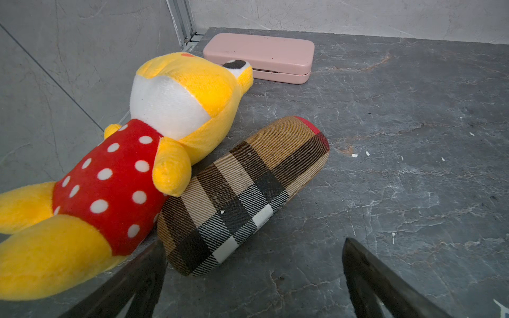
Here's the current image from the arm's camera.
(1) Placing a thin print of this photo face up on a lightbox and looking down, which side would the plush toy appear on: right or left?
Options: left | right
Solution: left
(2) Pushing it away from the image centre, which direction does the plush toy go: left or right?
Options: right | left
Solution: left
